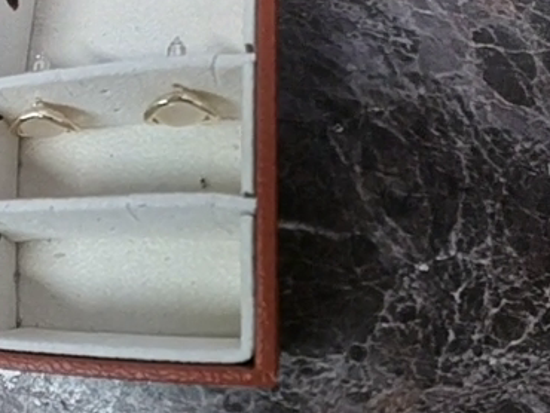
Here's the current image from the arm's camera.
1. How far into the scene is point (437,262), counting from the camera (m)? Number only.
0.100
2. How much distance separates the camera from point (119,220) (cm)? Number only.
8.6
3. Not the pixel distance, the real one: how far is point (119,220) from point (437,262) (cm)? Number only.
6.2
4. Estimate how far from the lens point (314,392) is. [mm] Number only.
98
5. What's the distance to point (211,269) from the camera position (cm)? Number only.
9.8
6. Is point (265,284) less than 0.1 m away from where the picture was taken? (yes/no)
yes
